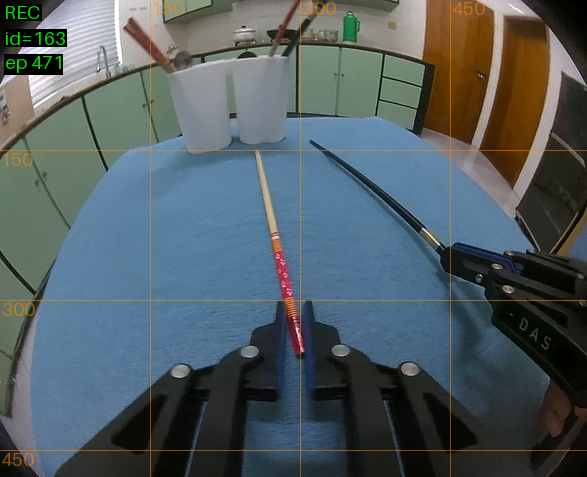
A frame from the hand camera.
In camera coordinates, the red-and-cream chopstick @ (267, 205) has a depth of 183 mm.
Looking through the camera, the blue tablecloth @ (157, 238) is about 165 mm away.
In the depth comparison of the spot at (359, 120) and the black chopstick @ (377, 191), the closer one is the black chopstick @ (377, 191).
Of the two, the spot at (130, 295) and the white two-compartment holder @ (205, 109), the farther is the white two-compartment holder @ (205, 109).
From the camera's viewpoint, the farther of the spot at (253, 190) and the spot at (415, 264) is the spot at (253, 190).
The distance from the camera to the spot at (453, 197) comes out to 210 mm.
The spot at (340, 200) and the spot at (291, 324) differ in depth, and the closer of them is the spot at (291, 324).
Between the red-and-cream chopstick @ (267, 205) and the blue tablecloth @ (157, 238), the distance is 98 mm.
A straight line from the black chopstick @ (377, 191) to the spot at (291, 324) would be 145 mm long.
